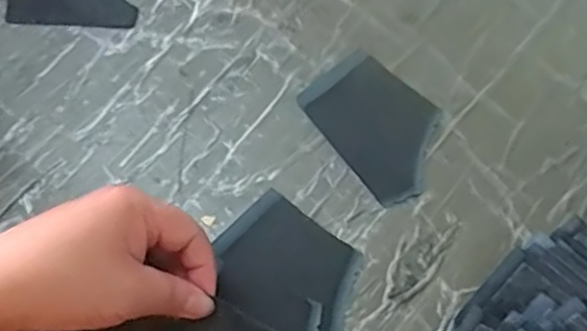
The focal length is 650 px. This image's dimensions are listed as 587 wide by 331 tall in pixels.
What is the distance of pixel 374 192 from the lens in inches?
16.78

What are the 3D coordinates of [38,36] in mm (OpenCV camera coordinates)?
(-177, -88, 485)

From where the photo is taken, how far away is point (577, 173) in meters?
0.425

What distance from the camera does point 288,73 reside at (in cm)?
46.9

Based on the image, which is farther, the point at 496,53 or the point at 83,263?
the point at 496,53

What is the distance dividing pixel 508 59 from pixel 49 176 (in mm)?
322

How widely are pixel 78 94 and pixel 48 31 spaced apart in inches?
2.24

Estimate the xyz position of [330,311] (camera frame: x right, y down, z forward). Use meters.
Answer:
(0.023, 0.089, 0.387)

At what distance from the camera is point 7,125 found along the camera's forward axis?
1.493 feet

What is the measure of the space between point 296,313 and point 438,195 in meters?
0.122

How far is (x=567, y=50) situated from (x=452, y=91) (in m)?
0.089

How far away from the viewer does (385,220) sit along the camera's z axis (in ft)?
1.368

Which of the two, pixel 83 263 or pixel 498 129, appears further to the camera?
pixel 498 129

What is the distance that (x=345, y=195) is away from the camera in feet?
1.400

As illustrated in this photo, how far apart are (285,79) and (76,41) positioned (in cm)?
15.0

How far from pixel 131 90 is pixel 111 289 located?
18.5 cm

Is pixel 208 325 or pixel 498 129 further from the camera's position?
pixel 498 129

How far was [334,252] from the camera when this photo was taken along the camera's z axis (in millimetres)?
407

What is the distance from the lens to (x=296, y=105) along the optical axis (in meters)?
0.456

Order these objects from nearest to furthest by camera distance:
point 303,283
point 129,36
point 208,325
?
point 208,325 < point 303,283 < point 129,36

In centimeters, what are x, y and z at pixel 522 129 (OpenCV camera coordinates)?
(15.7, -2.4, 44.1)

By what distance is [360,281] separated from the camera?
0.399 metres

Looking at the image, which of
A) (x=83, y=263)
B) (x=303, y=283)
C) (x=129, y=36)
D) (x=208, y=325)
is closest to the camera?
(x=83, y=263)
